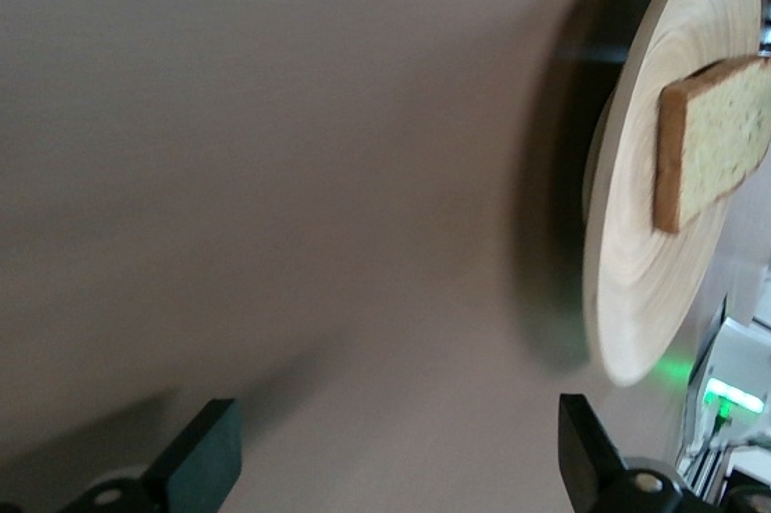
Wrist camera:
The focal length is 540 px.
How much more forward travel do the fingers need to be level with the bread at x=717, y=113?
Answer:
around 22.2 cm
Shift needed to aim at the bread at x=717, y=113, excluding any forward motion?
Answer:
right by 20.7 cm, up by 10.6 cm
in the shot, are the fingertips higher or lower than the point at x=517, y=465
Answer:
higher
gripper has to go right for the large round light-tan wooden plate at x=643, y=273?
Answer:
yes
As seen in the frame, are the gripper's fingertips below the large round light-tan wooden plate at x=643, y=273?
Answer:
yes
